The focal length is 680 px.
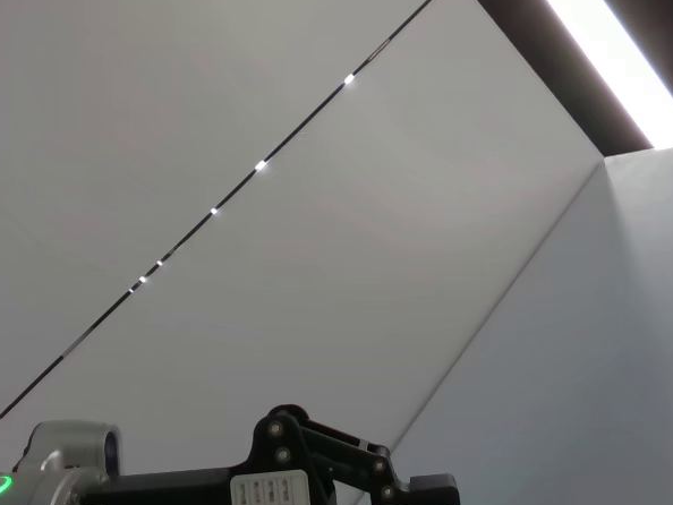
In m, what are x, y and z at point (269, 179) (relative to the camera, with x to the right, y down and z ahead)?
(-0.081, -0.088, 0.825)

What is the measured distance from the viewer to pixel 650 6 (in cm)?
276.4

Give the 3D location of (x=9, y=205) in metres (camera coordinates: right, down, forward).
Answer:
(-0.326, -0.047, 0.695)

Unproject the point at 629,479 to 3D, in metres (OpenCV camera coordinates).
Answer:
(0.251, 0.195, 0.590)

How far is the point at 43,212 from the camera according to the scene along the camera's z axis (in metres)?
0.710

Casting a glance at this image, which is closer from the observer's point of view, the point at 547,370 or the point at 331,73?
the point at 547,370

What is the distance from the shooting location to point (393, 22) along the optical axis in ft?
3.022

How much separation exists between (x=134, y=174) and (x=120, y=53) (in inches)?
5.29

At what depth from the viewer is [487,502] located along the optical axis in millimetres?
683

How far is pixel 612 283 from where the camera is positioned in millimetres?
807

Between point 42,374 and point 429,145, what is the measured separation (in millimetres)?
546

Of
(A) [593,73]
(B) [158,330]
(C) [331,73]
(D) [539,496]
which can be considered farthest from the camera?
(A) [593,73]

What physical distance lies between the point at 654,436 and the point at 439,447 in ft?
0.834

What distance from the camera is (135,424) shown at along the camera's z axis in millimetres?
726

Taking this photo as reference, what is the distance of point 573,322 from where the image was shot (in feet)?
2.633

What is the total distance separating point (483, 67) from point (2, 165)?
63.0 centimetres

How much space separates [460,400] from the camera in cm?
83.2

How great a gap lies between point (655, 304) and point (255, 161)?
1.553 feet

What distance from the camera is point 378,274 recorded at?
866 mm

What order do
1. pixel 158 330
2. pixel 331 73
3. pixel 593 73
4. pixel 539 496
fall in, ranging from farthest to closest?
pixel 593 73 → pixel 331 73 → pixel 158 330 → pixel 539 496

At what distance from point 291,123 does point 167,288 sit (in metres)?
0.252

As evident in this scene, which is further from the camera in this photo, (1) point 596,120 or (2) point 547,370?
(1) point 596,120

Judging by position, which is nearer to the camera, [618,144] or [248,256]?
[248,256]
